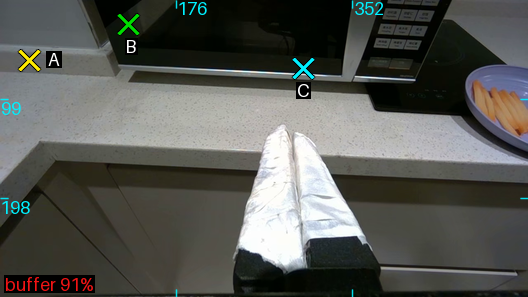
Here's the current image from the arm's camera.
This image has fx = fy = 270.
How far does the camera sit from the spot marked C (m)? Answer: 0.417 meters
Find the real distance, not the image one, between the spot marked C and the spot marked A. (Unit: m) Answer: 0.472 meters
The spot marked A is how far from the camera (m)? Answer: 0.467 meters
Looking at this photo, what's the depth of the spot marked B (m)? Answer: 0.394 meters
